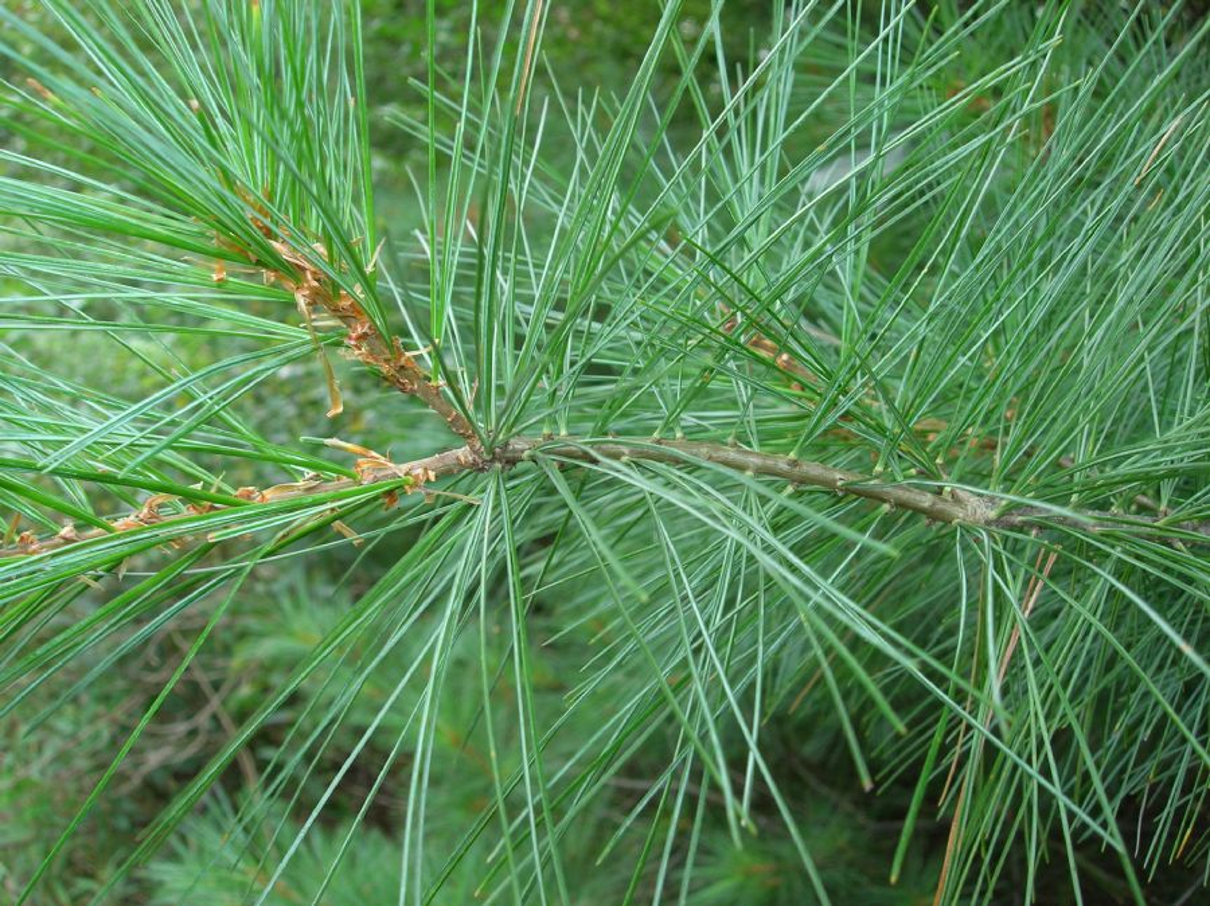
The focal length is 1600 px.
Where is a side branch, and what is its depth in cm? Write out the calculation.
Position in the image: (367, 336)
Edges: (268, 234), (477, 444)
Size in pixels = sqrt((477 - 268)^2 + (444 - 234)^2) = 296 px
True size: about 5.8 cm
Depth = focal length * true size / size in pixels = 1600 * 5.8 / 296 = 31.4 cm
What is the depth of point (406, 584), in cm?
32.4
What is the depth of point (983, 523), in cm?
32.3
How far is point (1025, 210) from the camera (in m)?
0.329
